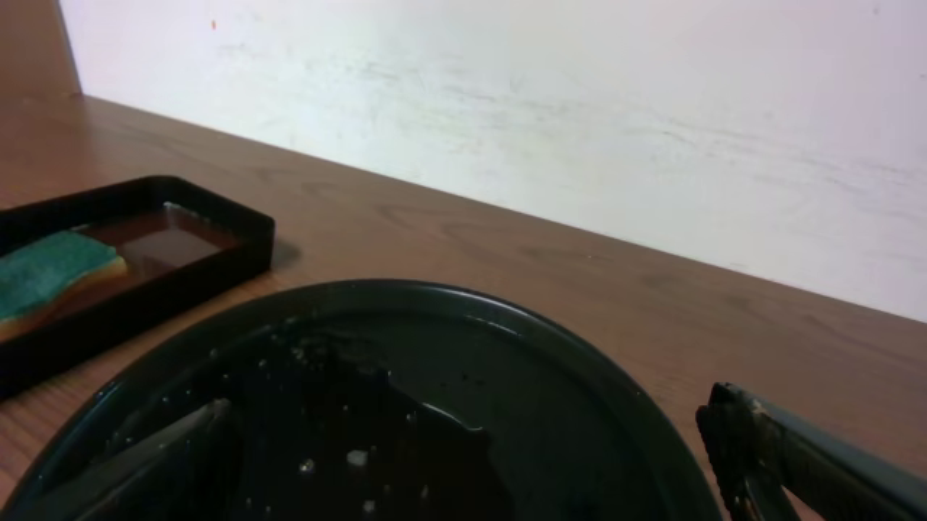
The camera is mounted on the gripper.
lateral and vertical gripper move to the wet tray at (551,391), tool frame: 6.6 centimeters right, 15.9 centimeters down.
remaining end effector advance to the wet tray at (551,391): 20.0 centimeters.
